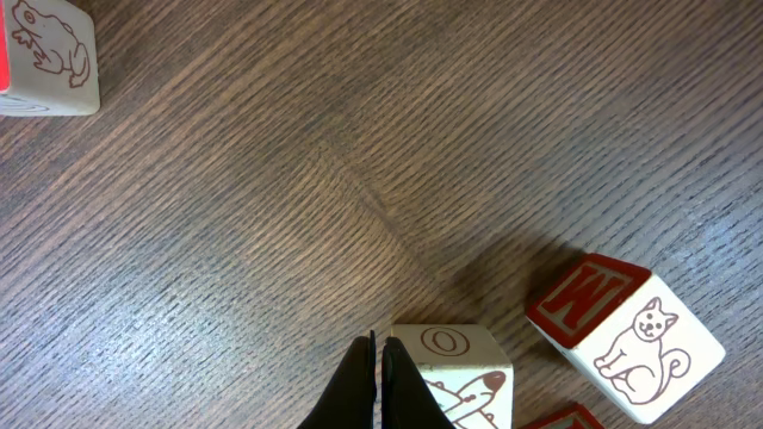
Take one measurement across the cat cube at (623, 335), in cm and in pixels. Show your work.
Real size ≈ 3.0 cm
Edge pixels: (584, 373), (670, 291)
Apparent size = √((670 − 584)² + (373 − 291)²) = 119 px
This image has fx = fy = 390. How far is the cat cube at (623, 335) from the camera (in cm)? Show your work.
Distance = focal length × real size ÷ apparent size = 390 × 3.0 ÷ 119 = 9.8 cm
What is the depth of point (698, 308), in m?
0.129
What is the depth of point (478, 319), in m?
0.129
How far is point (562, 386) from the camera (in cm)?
13.1
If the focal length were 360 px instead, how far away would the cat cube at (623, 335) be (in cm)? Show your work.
Distance = focal length × real size ÷ apparent size = 360 × 3.0 ÷ 119 = 9.1 cm
